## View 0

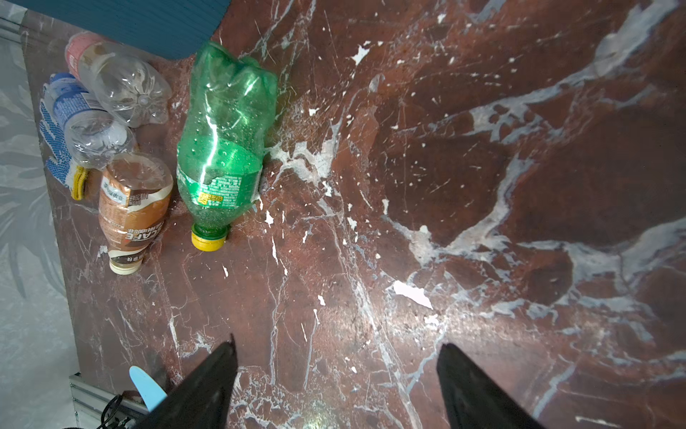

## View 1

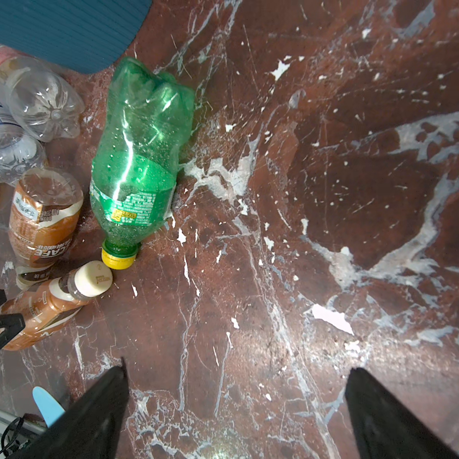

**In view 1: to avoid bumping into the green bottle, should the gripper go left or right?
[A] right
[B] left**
A

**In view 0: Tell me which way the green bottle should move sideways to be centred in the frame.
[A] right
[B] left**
A

